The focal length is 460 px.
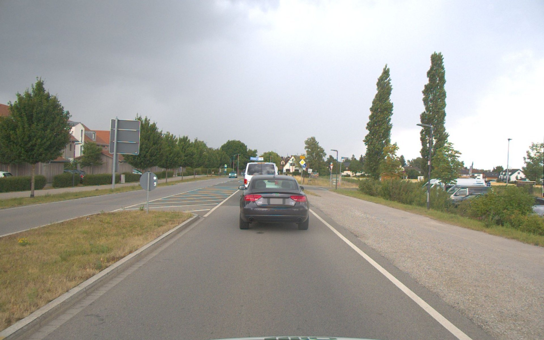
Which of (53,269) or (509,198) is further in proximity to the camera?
(509,198)

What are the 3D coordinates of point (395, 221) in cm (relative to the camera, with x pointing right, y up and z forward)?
(429, -187, 1655)

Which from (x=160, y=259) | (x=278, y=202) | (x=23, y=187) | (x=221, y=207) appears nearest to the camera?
(x=160, y=259)

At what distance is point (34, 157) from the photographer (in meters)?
27.7

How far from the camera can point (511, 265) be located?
873cm

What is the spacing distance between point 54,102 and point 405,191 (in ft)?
87.0

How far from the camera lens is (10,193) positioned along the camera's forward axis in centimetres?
3314

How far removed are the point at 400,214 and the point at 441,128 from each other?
42145mm

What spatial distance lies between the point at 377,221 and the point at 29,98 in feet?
76.4

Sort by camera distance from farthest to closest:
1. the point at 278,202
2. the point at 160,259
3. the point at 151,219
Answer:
1. the point at 151,219
2. the point at 278,202
3. the point at 160,259

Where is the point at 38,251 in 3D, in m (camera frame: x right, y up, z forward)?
(-4.19, -1.42, 8.07)

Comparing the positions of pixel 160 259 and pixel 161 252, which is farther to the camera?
pixel 161 252

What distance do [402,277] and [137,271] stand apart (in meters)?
3.93

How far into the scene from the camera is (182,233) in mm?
11054

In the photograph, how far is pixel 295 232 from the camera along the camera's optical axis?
447 inches

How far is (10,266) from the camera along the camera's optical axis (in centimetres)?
676

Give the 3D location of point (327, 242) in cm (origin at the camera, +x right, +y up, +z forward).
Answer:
(110, -155, 984)

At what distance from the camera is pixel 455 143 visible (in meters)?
31.5

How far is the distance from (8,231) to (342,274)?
28.8 feet

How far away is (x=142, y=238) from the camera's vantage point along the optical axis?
30.6 feet

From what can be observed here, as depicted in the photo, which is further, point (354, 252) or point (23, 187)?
point (23, 187)

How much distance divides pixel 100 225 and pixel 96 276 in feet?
20.2

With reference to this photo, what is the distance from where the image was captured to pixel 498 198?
2013cm
